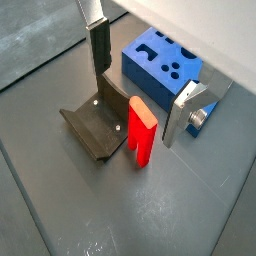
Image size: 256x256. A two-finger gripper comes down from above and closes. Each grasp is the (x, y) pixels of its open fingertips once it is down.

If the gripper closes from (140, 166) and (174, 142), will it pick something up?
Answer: No

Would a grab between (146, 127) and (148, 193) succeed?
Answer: No

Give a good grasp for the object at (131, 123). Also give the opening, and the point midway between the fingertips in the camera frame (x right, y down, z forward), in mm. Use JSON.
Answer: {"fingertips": [[125, 139], [154, 114]], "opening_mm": 64, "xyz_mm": [25, -2, 262]}

